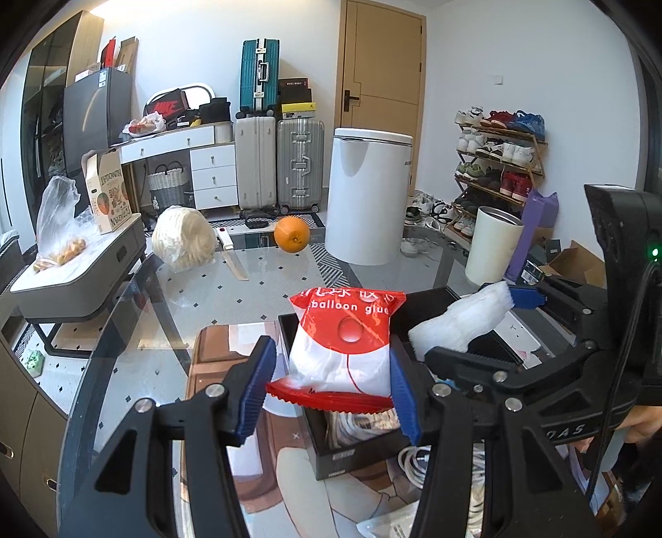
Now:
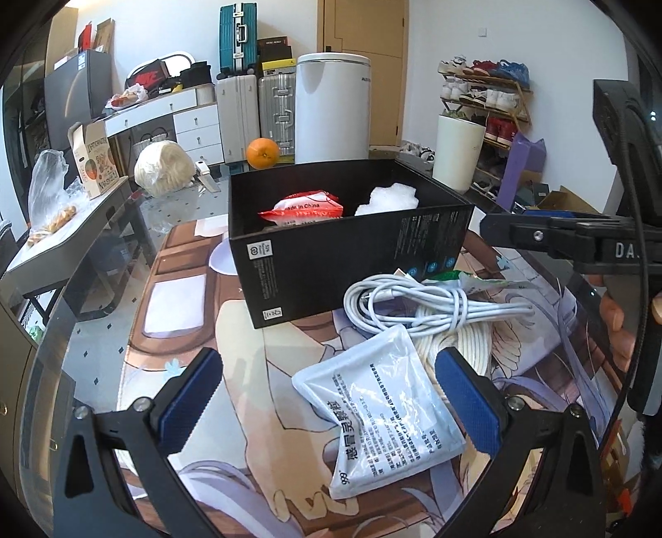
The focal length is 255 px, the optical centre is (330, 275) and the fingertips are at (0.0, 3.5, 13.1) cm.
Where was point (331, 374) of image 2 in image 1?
[393, 525]
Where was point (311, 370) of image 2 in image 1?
[375, 522]
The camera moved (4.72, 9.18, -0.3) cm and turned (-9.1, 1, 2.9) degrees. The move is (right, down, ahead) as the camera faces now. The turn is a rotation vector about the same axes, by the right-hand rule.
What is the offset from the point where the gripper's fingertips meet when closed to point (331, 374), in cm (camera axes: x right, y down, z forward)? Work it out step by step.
Match in image 1: (393, 525)
Lens distortion: too large to triangulate
Depth ~ 13.0 cm
Right of the camera ~ 0.1 cm
Down from the camera ~ 5.3 cm
From the fingertips = (right, down, depth) - fingertips = (0.1, 5.3, 13.0) - (0.0, 3.5, 13.1) = (0.1, 1.8, -0.1) cm
Would the fingertips close on that exact spot? maybe
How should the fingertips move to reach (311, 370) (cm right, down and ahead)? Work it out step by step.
Match in image 1: (375, 522)
Lens distortion: too large to triangulate
Depth ~ 13.3 cm
Right of the camera ~ -1.0 cm
Down from the camera ~ 5.3 cm
From the fingertips = (right, down, depth) - fingertips = (-1.0, 5.3, 13.3) - (0.0, 3.5, 13.1) = (-1.0, 1.8, 0.2) cm
Would the fingertips close on that exact spot? maybe
